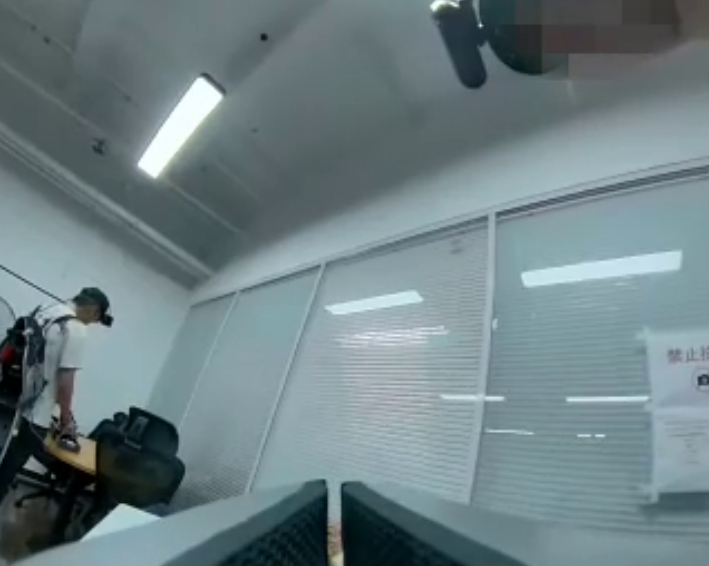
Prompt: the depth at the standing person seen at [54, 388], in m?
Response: 1.583 m

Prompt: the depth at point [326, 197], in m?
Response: 2.979 m

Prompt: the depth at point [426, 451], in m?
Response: 1.236 m

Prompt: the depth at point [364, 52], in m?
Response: 2.358 m

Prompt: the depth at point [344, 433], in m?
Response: 1.540 m

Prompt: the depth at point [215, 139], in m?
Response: 3.442 m

